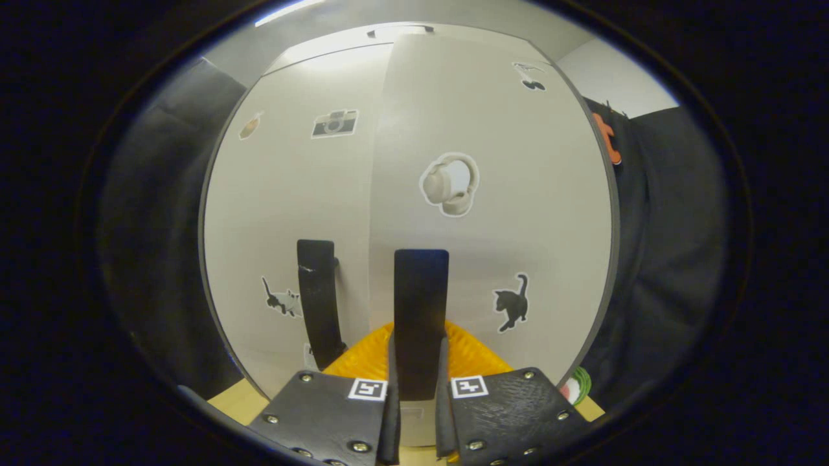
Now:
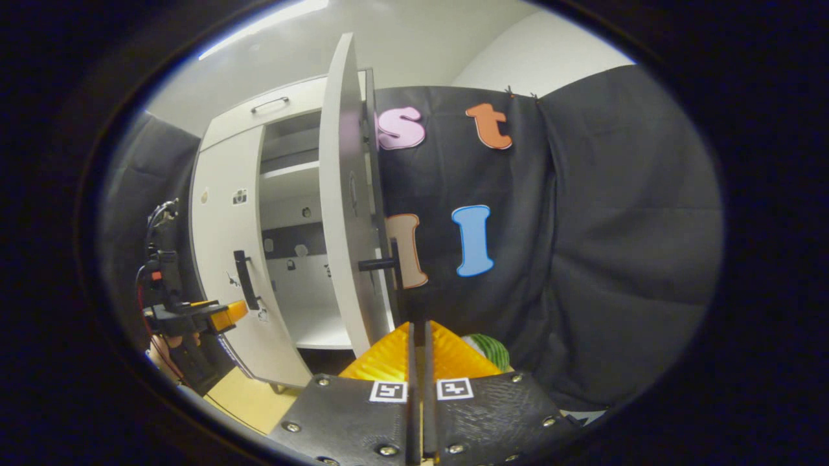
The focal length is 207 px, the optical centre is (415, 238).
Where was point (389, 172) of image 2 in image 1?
hidden
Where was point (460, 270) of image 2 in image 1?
hidden
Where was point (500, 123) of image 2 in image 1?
[610, 137]
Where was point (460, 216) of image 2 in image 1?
hidden
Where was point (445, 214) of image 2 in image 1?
hidden
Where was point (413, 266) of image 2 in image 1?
hidden
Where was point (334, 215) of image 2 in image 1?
moved
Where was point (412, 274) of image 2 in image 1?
hidden
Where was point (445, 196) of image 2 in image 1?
hidden
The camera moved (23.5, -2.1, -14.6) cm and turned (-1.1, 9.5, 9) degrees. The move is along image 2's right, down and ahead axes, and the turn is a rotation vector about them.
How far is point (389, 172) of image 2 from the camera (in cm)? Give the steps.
Match in image 1: hidden, so can't triangulate
Depth by eye ~ 68.9 cm
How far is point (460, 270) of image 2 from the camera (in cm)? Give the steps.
Match in image 1: hidden, so can't triangulate
Depth by eye ~ 74.6 cm
